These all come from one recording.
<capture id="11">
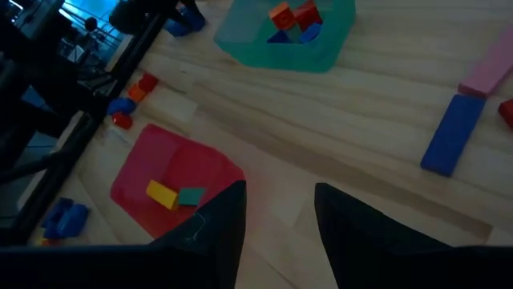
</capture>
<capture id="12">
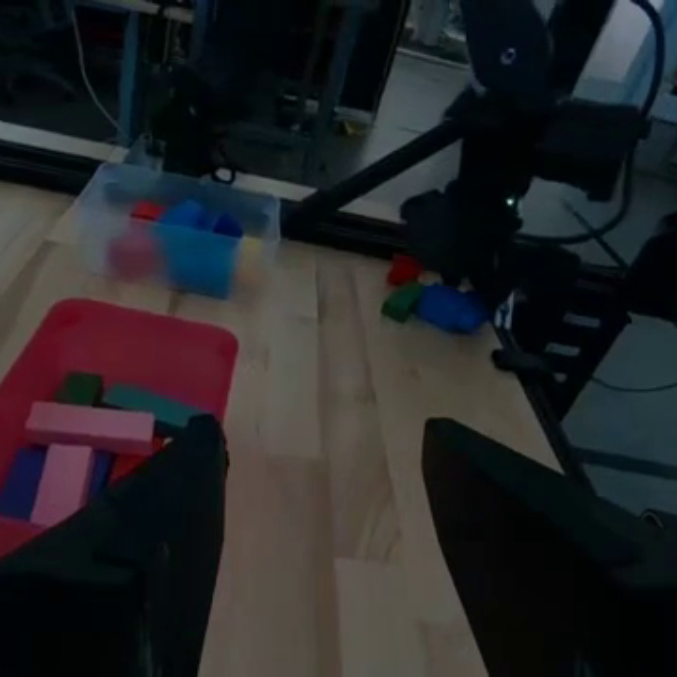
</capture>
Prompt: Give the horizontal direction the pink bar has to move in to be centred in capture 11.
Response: Left.

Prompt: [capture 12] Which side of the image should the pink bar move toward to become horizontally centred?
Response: Right.

